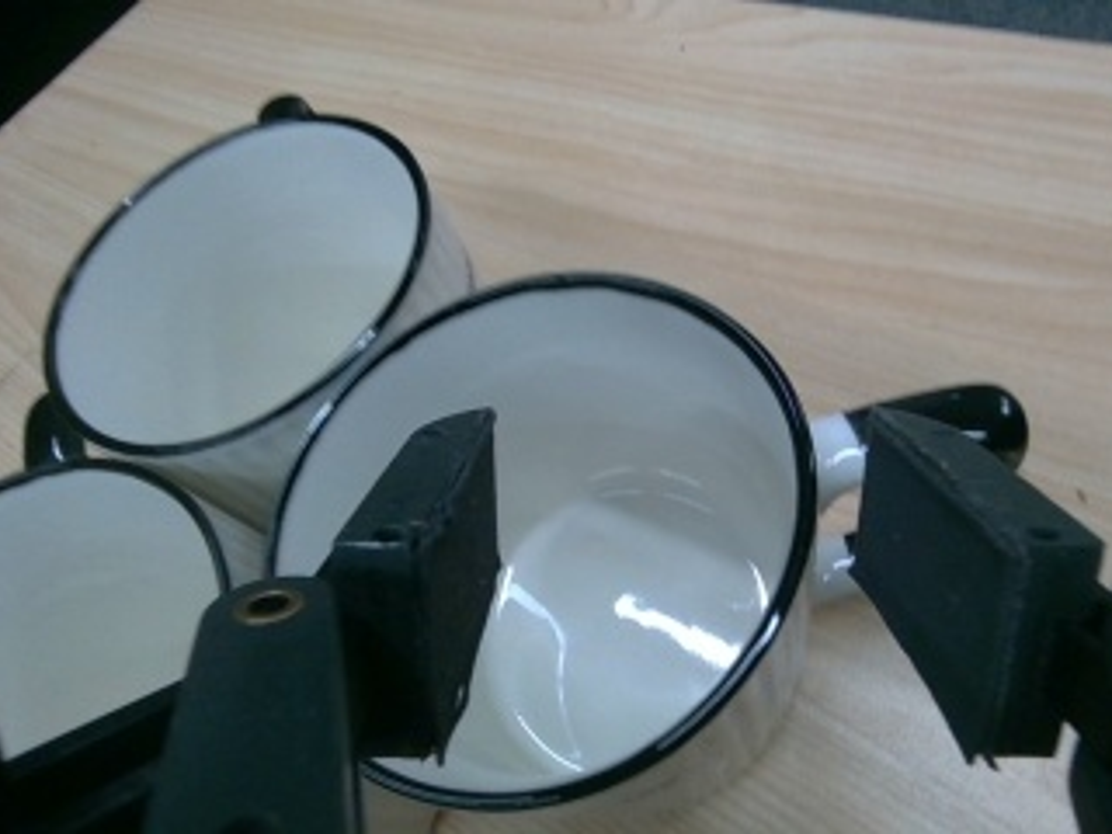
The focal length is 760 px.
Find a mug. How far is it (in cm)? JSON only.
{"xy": [279, 255], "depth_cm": 17.9}
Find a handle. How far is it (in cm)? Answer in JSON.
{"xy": [978, 408], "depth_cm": 11.7}
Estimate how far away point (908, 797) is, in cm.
16.8
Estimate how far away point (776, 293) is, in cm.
24.0
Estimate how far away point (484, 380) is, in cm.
14.6
